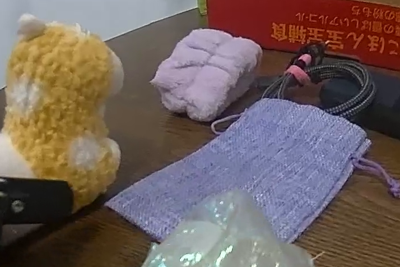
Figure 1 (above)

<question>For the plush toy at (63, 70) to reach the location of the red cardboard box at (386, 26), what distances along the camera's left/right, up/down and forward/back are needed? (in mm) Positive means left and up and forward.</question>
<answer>[-242, +108, +209]</answer>
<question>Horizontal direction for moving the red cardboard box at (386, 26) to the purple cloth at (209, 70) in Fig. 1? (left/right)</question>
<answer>left</answer>
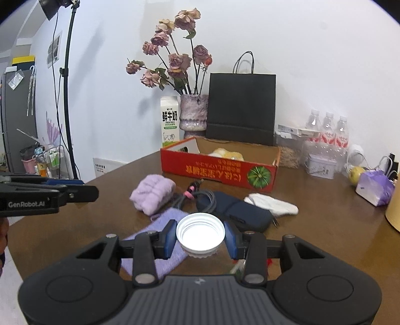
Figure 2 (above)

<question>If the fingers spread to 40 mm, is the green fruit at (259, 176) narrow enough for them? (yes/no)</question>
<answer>No</answer>
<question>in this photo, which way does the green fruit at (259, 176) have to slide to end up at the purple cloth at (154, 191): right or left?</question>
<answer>left</answer>
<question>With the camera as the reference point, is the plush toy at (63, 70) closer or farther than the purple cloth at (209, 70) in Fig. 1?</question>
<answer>closer</answer>
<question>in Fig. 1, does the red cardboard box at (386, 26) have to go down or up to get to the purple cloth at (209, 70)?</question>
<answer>down</answer>
